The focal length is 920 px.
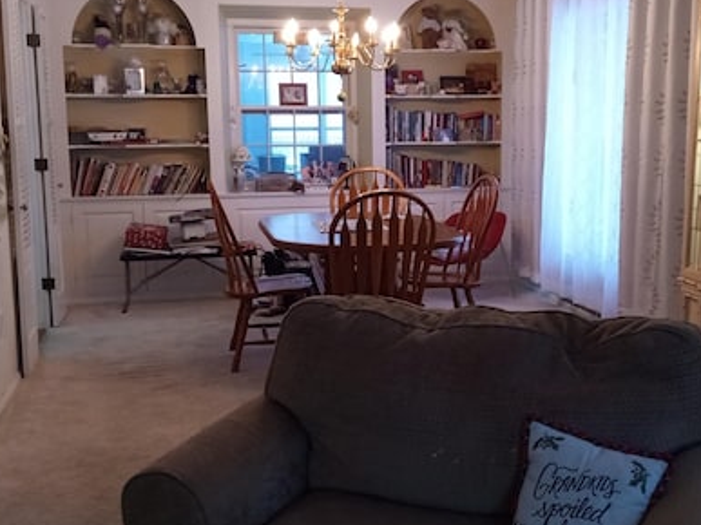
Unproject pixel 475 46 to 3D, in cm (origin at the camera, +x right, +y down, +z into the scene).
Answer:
(95, -164, 687)

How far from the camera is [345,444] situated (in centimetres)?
213

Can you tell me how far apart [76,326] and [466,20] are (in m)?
3.61

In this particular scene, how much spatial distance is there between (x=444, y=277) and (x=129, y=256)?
228cm

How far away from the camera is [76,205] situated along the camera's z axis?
6465 millimetres

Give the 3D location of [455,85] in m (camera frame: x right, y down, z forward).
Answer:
(0.80, -1.34, 6.92)

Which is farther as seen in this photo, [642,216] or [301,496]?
[642,216]

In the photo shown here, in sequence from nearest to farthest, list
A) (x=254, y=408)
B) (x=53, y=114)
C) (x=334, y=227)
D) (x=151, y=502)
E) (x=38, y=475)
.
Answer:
(x=151, y=502) → (x=254, y=408) → (x=38, y=475) → (x=334, y=227) → (x=53, y=114)

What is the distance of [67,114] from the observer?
6.60 m

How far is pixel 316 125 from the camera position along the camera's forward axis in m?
7.02

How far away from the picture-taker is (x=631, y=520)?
68.2 inches

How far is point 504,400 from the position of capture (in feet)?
6.64

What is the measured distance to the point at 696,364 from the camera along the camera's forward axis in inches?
76.1

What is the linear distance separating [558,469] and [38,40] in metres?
4.45

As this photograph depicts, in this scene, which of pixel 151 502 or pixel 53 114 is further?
pixel 53 114

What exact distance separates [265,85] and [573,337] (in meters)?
5.16

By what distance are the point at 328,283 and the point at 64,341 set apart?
197cm

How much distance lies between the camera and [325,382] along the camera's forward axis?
7.18 ft

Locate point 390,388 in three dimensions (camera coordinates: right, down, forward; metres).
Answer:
(0.09, 0.29, 2.12)

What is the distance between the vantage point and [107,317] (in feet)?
19.8

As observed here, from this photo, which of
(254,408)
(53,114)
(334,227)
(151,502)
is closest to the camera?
(151,502)

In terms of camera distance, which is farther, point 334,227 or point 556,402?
point 334,227

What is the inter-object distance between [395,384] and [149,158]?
197 inches
